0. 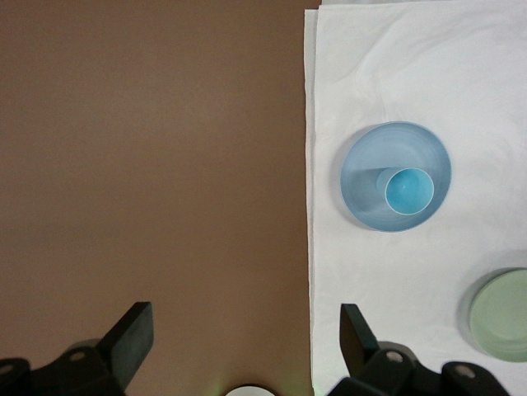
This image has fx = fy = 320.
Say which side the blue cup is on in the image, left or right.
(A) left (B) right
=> B
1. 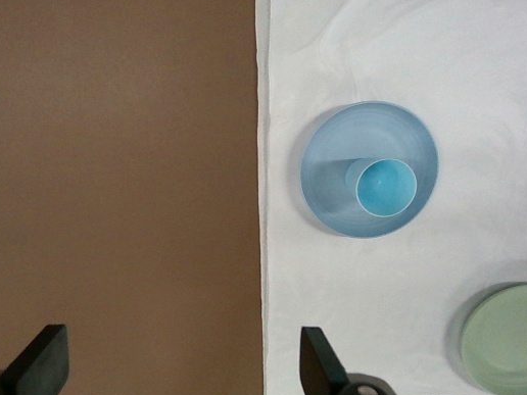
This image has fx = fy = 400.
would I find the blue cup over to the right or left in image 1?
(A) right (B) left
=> A
